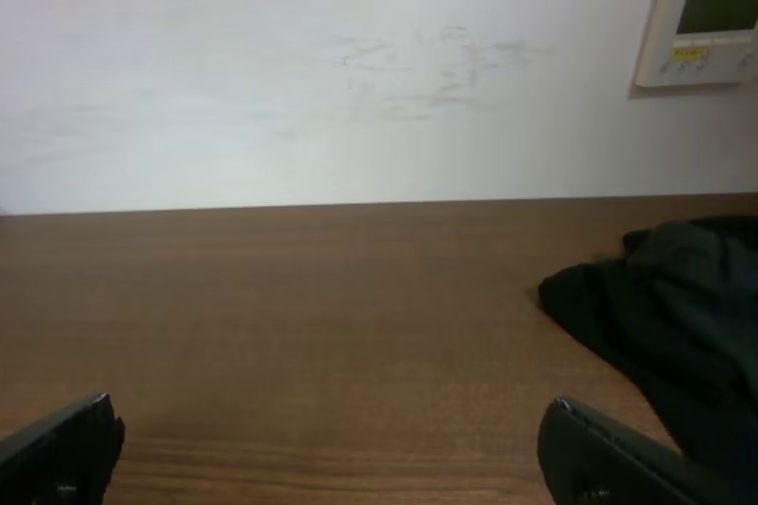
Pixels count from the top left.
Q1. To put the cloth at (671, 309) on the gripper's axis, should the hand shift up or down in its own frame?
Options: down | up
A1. down

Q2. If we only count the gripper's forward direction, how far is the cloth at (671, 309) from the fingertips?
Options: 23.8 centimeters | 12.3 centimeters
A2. 23.8 centimeters

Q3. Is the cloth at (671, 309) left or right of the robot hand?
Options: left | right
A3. right

